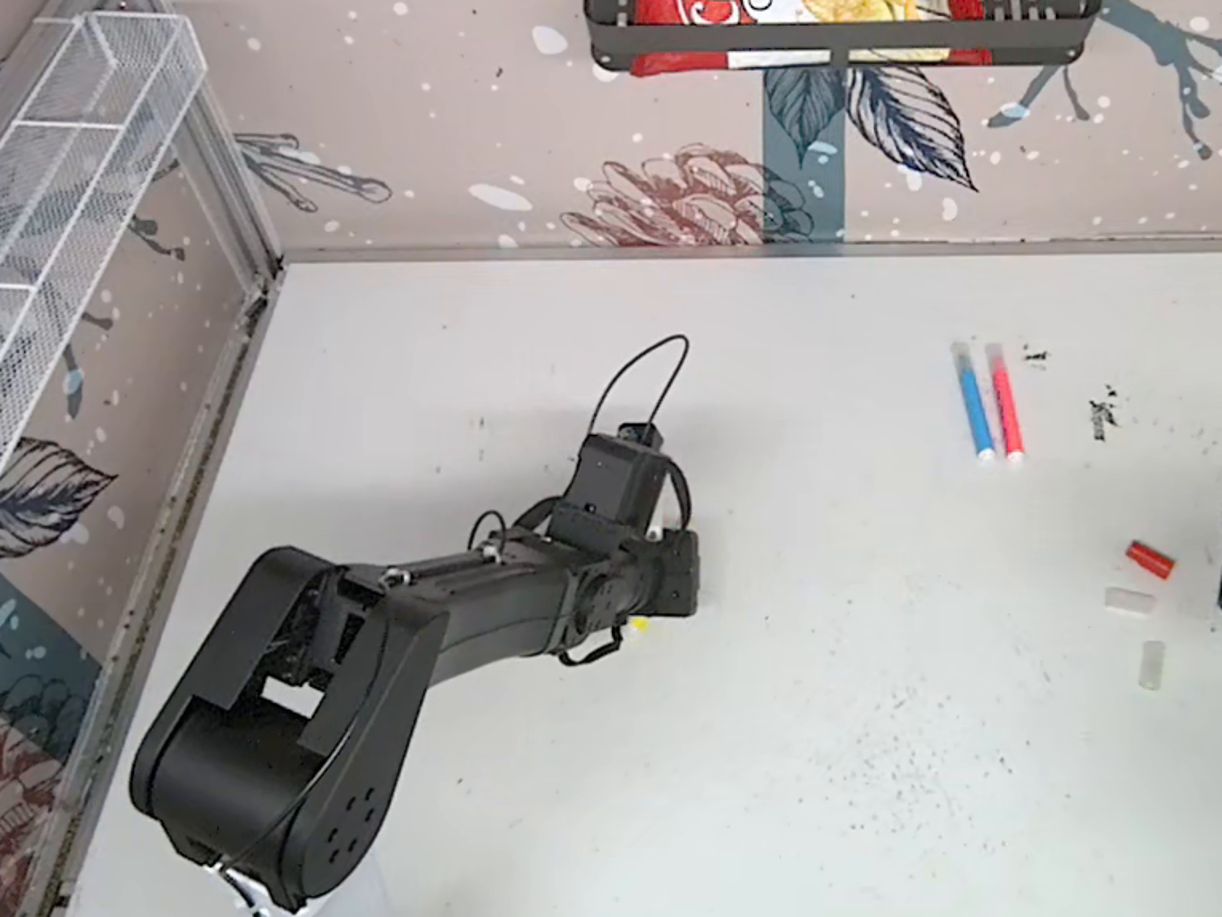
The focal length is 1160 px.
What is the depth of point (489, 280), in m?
1.25
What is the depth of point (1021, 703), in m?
0.92
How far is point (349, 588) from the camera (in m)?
0.54
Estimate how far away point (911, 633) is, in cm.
96.1
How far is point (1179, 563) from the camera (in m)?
0.99
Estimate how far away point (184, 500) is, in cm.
110.4
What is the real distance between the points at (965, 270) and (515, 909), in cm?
76.5
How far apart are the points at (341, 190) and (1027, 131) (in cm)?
71.6
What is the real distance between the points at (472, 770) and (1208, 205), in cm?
90.8
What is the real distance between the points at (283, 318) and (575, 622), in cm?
66.7
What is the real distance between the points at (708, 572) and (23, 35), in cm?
68.2
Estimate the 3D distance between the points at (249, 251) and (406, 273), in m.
0.17
